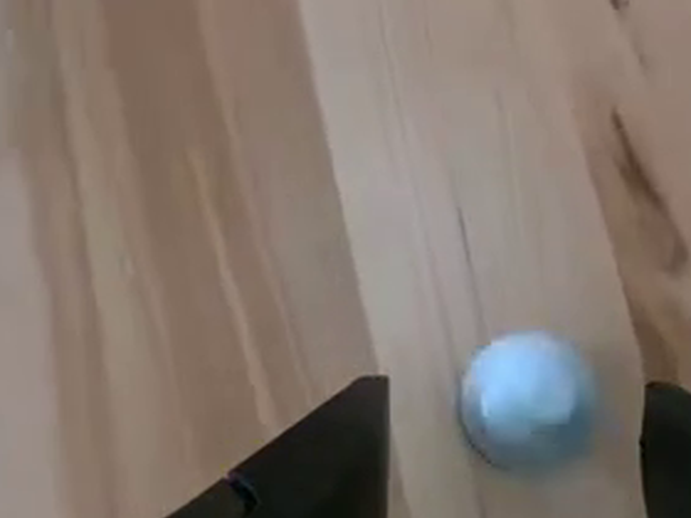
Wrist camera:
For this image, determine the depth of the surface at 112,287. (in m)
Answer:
0.145 meters
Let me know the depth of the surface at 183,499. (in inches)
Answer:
5.4 inches
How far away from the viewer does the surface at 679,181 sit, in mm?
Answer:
138 millimeters
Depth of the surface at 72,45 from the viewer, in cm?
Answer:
15.7 centimeters
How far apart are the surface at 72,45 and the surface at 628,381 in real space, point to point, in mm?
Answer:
118 millimeters
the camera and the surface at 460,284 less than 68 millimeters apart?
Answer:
no
